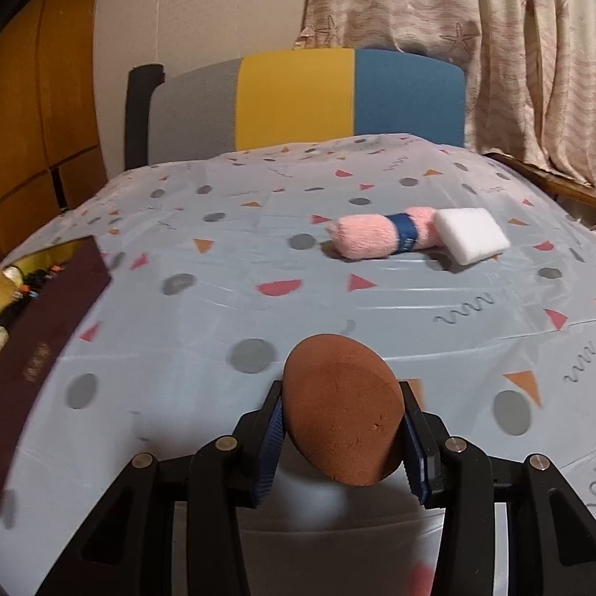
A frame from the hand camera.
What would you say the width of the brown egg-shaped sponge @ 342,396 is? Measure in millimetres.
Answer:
The brown egg-shaped sponge @ 342,396: about 41 mm.
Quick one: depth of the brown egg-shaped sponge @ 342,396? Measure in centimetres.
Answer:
Depth: 9.4 cm.
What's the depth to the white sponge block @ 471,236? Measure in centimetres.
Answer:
I'd estimate 25.3 cm.
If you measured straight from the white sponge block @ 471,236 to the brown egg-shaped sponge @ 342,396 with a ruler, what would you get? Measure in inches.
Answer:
I'd say 8.9 in.
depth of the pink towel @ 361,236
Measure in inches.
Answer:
It's roughly 10.0 in from the lens.
